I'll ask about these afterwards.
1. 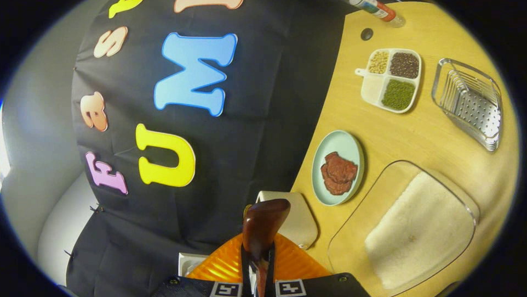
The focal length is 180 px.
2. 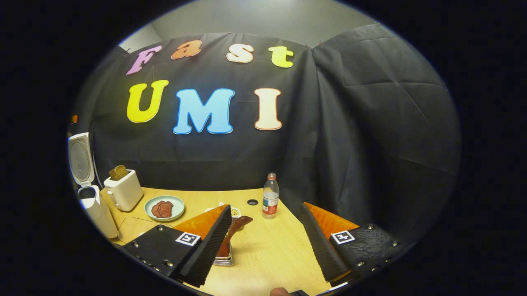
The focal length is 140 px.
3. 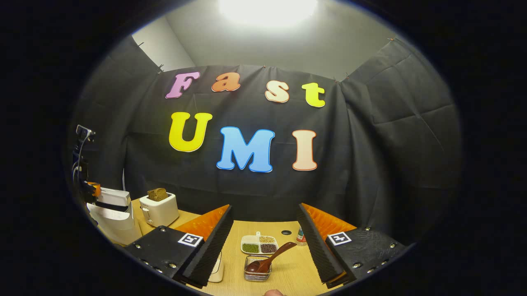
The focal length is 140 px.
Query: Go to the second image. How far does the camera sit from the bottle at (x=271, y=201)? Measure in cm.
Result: Around 42.7cm
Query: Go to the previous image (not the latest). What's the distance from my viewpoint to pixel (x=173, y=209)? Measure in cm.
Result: Around 43.0cm
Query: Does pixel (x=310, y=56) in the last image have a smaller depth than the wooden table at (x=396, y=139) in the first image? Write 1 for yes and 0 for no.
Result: 0
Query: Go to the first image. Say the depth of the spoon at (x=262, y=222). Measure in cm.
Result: Around 8.7cm
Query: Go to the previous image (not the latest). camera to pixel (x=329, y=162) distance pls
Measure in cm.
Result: Around 61.2cm
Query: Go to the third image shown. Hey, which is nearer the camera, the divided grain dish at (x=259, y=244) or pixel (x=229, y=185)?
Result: The divided grain dish at (x=259, y=244)
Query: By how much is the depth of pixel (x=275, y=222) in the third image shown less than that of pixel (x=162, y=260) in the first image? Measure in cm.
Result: 19.0cm
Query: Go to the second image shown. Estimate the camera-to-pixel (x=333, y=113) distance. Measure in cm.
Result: Around 61.6cm
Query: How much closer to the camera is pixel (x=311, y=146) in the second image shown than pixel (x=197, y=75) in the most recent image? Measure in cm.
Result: 13.8cm
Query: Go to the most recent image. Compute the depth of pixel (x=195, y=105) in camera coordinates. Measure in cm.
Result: Around 82.3cm
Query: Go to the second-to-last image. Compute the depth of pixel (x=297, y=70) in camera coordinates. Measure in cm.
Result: Around 73.8cm
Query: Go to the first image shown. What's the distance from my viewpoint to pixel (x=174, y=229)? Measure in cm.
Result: Around 90.9cm
